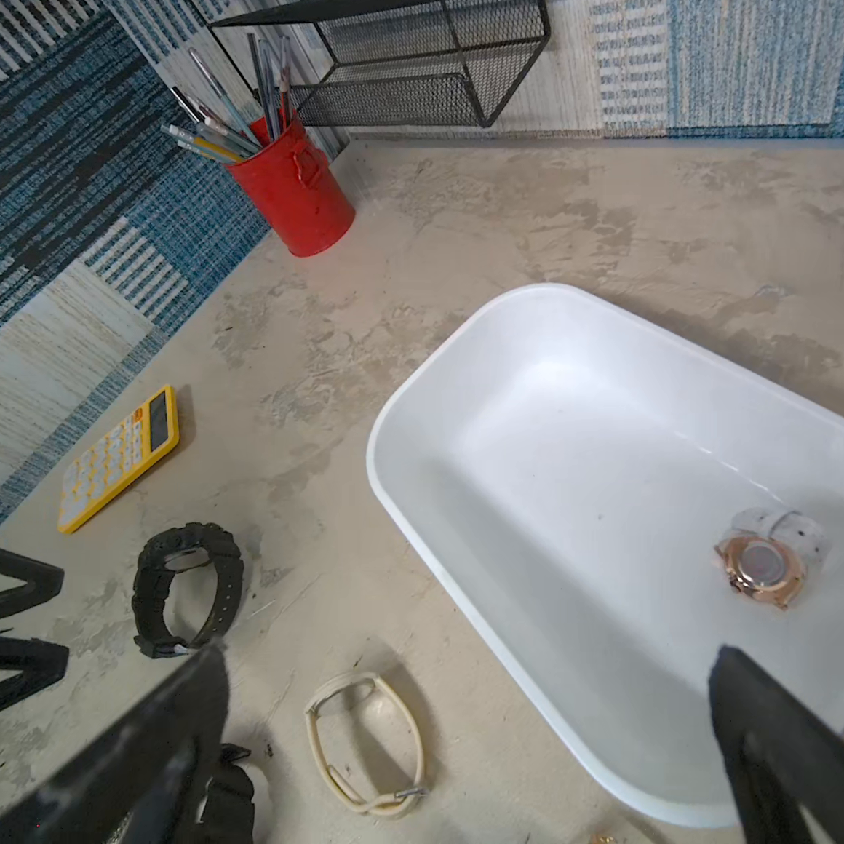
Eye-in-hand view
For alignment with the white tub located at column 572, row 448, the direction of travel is right.
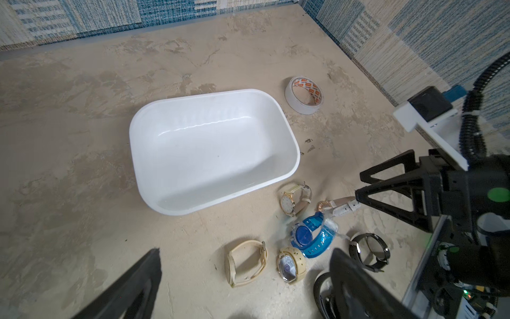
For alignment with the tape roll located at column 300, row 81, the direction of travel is right.
